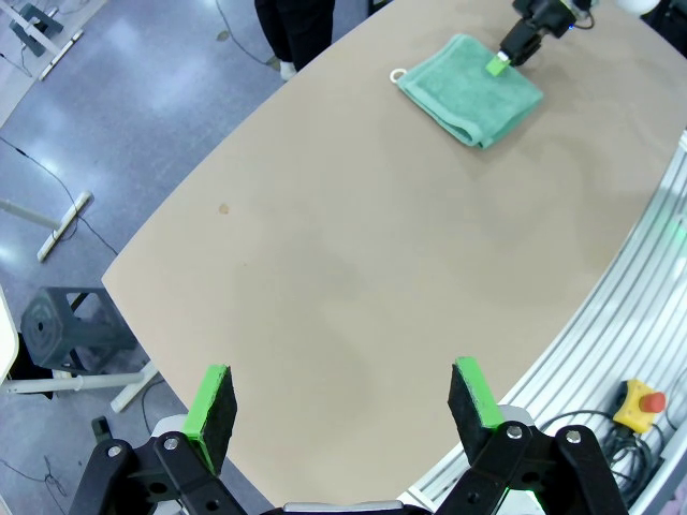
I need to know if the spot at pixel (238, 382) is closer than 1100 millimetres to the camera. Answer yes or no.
yes
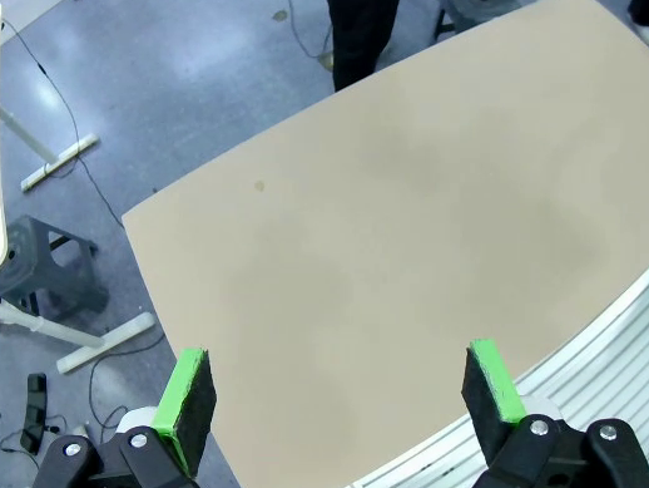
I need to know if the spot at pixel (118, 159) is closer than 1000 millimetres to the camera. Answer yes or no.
no
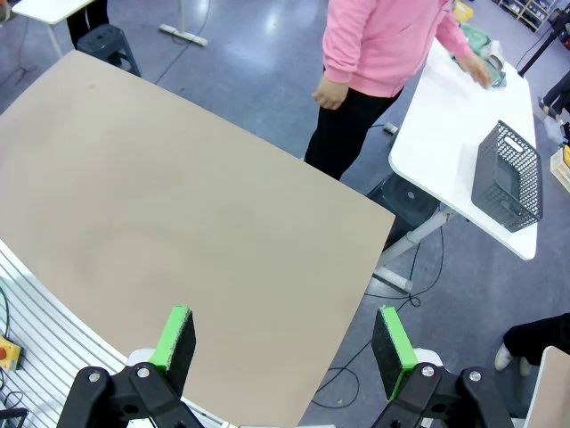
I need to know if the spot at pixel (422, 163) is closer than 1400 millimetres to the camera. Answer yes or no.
yes
